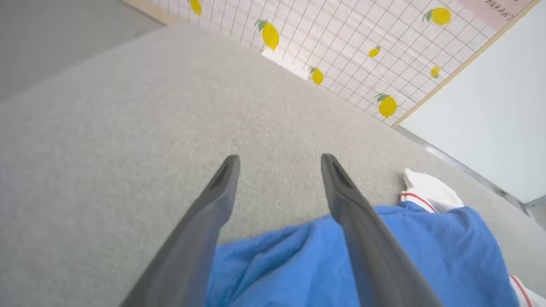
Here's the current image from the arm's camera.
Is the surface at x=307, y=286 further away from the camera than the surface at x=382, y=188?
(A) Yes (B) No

(B) No

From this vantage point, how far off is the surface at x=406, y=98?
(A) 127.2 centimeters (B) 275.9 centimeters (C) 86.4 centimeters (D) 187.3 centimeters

(C) 86.4 centimeters

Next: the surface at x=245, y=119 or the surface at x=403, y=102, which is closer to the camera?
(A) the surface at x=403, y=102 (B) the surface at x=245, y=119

(B) the surface at x=245, y=119

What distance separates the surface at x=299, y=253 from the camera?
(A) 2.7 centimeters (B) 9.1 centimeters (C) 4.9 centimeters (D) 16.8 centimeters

(D) 16.8 centimeters

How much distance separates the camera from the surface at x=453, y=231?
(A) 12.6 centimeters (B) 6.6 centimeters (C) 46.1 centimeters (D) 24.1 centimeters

(D) 24.1 centimeters

